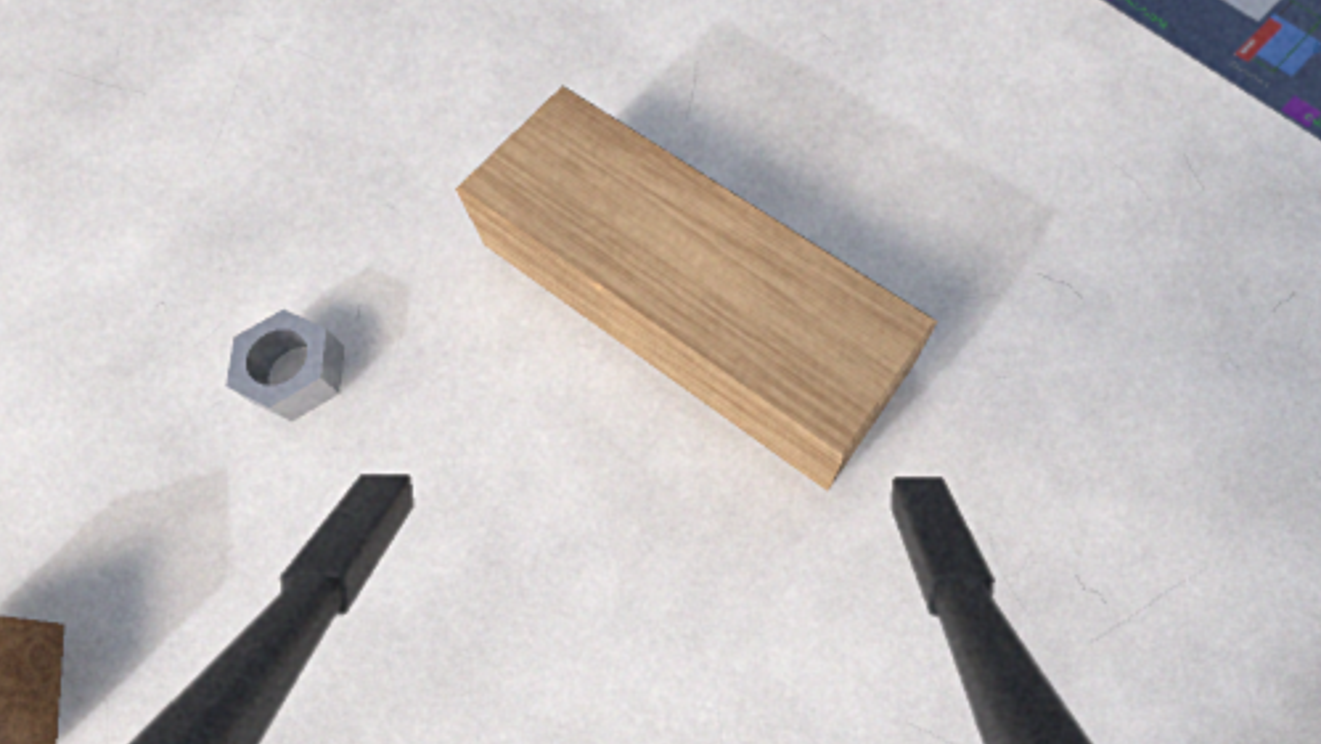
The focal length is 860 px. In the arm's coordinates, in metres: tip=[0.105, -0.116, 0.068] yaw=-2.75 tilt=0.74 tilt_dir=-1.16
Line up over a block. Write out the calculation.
Block: at (697, 281)
Going straight down, the gripper lands at: (687, 593)
Error right in the image ≈ 0.002 m
Error up in the image ≈ 0.092 m
Image right, in the arm's axes = (cos(yaw), sin(yaw)) = (cos(-2.75), sin(-2.75)) = (-0.924, -0.382)
Image up, in the arm's axes = (-sin(yaw), cos(yaw)) = (0.382, -0.924)
Move = error right * image right + error up * image up = 0.002 * (-0.924, -0.382) + 0.092 * (0.382, -0.924) = (0.033, -0.086) m
Goal = tip + move = (0.105, -0.116) + (0.033, -0.086) = (0.138, -0.202) m
Length of the move = sqrt(0.033^2 + (-0.086)^2) = 0.092 m
Already lined up (within 0.02 m)? 0.092 >= 0.02, so no
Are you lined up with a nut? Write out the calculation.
Nut: at (271, 348)
Going straight down, the gripper lands at: (687, 593)
Error right in the image ≈ -0.152 m
Error up in the image ≈ 0.082 m
Image right, in the arm's axes = (cos(yaw), sin(yaw)) = (cos(-2.75), sin(-2.75)) = (-0.924, -0.382)
Image up, in the arm's axes = (-sin(yaw), cos(yaw)) = (0.382, -0.924)
Move = error right * image right + error up * image up = -0.152 * (-0.924, -0.382) + 0.082 * (0.382, -0.924) = (0.172, -0.018) m
Goal = tip + move = (0.105, -0.116) + (0.172, -0.018) = (0.277, -0.134) m
Length of the move = sqrt(0.172^2 + (-0.018)^2) = 0.173 m
Lined up (within 0.02 m)? 0.173 >= 0.02, so no
